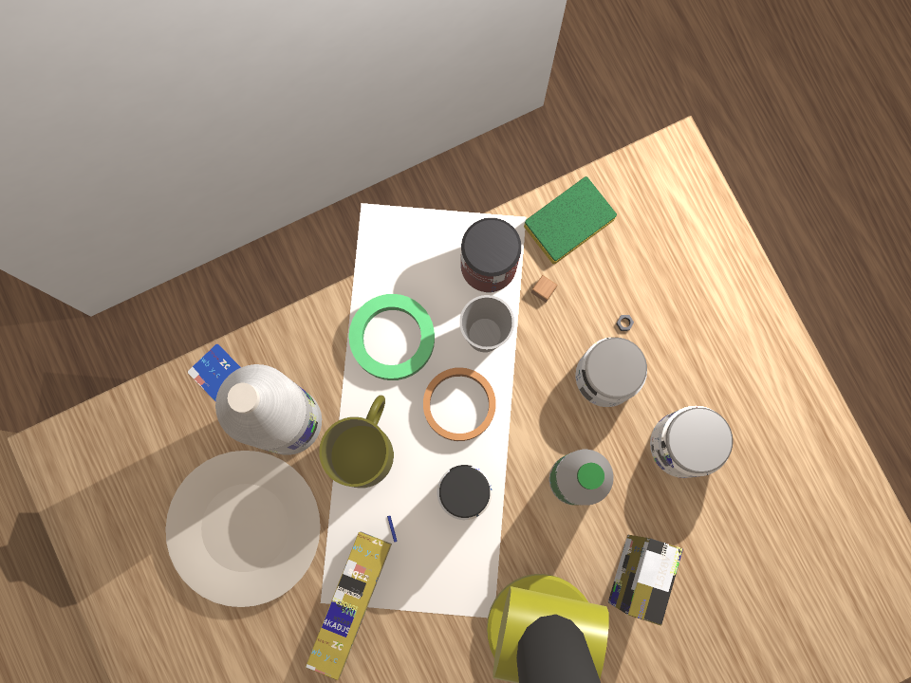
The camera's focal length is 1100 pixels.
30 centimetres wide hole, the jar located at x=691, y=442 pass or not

Yes.

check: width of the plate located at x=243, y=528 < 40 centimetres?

Yes.

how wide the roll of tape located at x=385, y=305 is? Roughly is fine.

11 centimetres.

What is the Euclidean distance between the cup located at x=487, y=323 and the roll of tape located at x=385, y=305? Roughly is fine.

13 centimetres.

